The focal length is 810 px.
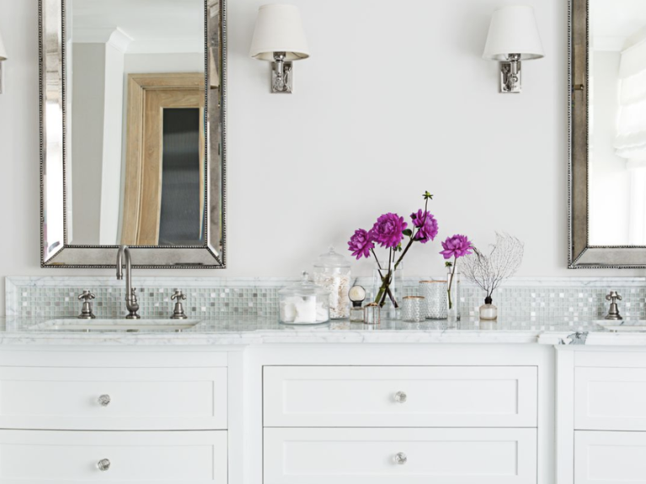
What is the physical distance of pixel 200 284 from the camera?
2.84 metres

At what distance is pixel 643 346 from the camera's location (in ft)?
7.62

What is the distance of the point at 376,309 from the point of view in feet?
8.43

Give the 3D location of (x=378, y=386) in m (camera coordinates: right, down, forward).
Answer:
(0.16, 0.43, 2.39)

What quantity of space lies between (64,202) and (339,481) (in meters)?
1.35

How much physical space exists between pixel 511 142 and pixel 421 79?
38cm

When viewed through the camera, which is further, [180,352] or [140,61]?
[140,61]

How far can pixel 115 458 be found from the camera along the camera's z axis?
93.7 inches

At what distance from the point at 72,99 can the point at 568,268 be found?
182 centimetres

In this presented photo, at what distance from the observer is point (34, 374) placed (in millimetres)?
2398

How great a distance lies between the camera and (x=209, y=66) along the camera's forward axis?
2.81 m

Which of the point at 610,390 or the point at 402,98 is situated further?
the point at 402,98

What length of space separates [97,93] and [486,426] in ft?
5.60

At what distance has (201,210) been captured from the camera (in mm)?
2827

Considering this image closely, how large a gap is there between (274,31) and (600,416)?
1567 mm

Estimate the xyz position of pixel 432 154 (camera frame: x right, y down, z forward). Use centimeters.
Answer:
(38, -30, 283)

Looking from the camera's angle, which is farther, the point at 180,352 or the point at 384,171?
the point at 384,171

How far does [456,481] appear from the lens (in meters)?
2.38

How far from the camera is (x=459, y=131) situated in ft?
9.26

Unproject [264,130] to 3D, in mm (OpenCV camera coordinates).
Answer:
(-204, -389, 2845)

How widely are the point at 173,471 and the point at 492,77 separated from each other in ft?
5.47
